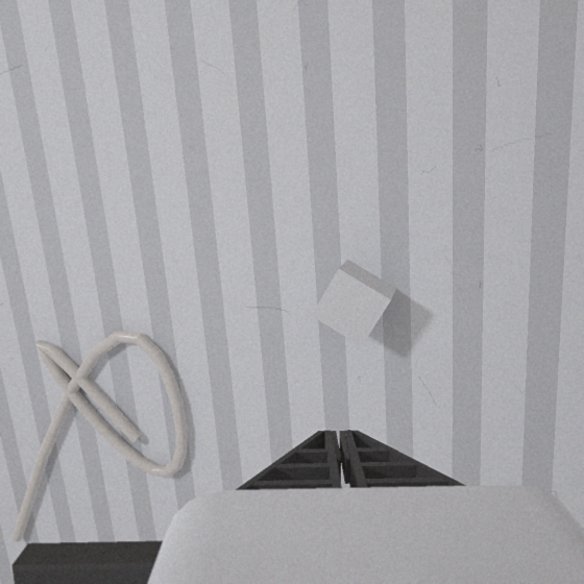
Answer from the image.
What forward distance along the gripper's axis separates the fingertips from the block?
8.6 centimeters along the approach axis.
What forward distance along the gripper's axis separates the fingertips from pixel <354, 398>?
10.9 centimeters along the approach axis.
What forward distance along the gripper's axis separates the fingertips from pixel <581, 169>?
7.6 centimeters along the approach axis.
